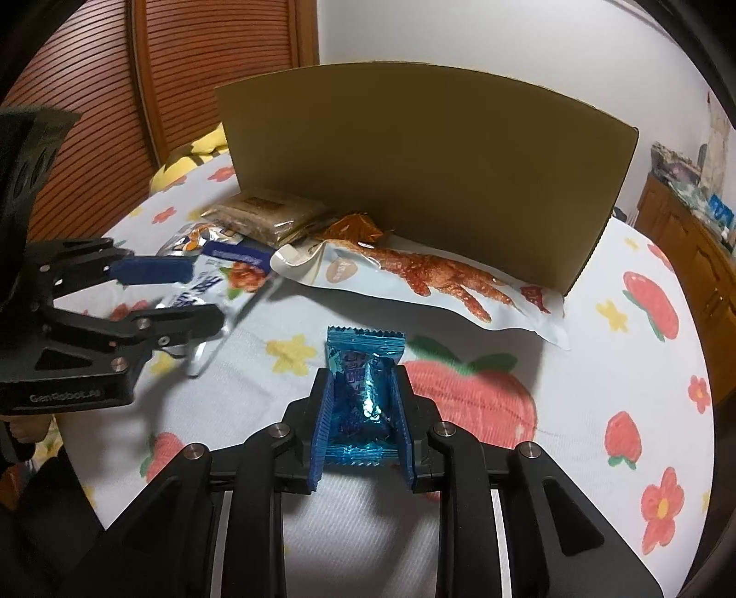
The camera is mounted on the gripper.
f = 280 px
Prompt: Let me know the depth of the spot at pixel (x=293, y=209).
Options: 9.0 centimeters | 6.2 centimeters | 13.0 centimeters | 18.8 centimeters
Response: 18.8 centimeters

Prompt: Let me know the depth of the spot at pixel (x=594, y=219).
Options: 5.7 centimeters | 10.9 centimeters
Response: 10.9 centimeters

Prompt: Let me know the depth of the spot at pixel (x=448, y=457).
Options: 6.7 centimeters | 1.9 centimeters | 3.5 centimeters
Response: 6.7 centimeters

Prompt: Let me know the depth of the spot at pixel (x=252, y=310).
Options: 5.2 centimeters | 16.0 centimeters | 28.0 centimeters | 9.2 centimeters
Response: 16.0 centimeters

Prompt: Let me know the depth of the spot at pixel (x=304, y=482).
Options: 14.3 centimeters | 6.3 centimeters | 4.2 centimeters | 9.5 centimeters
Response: 6.3 centimeters

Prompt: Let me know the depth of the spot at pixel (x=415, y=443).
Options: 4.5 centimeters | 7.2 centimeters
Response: 7.2 centimeters

